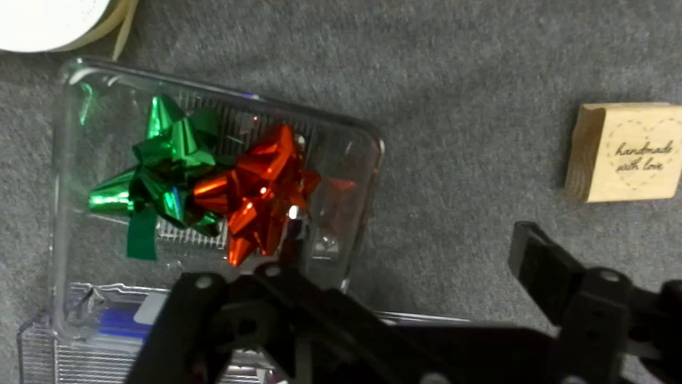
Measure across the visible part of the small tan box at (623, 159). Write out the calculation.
Physical size ≈ 5.2 cm
Edges: (623, 103), (623, 201)
Apparent size = 201 - 103 = 98 px
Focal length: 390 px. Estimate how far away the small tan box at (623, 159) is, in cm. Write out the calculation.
Distance from the camera = focal length × physical size / apparent size = 390 × 5.2 / 98 = 20.7 cm
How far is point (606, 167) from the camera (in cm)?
20.4
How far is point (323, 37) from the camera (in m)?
0.191
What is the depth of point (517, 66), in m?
0.205
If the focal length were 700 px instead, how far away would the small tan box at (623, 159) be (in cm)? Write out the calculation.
Distance from the camera = focal length × physical size / apparent size = 700 × 5.2 / 98 = 37.1 cm
